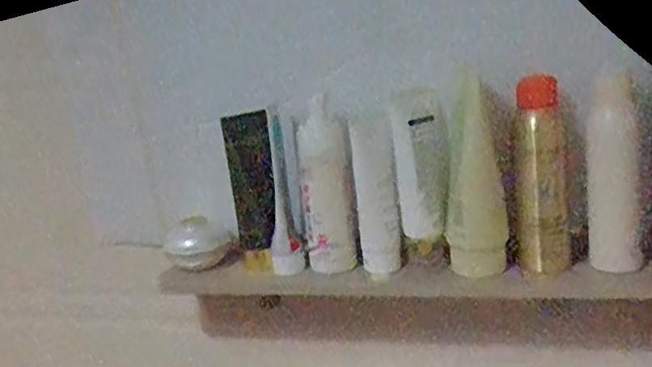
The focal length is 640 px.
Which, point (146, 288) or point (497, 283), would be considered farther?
point (146, 288)

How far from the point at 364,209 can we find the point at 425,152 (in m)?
0.08

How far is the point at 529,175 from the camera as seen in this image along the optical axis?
0.57 m

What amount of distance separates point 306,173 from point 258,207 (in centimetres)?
7.6

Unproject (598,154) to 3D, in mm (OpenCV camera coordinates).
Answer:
(237, -25, 562)

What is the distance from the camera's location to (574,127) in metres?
0.56

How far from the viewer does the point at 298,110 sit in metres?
0.62

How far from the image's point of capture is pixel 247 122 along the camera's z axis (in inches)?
24.72

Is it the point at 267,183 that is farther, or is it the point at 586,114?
the point at 267,183

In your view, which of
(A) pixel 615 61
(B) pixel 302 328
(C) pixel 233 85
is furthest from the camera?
(B) pixel 302 328

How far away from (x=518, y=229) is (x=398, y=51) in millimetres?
196

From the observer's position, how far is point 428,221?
0.61 m

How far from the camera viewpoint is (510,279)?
1.981 ft

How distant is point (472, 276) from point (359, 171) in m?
0.14

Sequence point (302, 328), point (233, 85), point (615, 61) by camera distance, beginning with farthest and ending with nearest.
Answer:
1. point (302, 328)
2. point (233, 85)
3. point (615, 61)

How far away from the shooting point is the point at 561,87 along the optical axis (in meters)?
0.55

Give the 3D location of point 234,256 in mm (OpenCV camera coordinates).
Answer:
(-98, 78, 686)

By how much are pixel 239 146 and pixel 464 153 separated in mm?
216

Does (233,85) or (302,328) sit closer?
(233,85)

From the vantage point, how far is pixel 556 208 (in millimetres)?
578

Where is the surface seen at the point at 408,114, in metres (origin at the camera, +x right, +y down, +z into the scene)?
(0.075, -0.062, 0.579)

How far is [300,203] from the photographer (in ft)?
2.04

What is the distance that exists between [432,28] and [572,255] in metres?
0.24
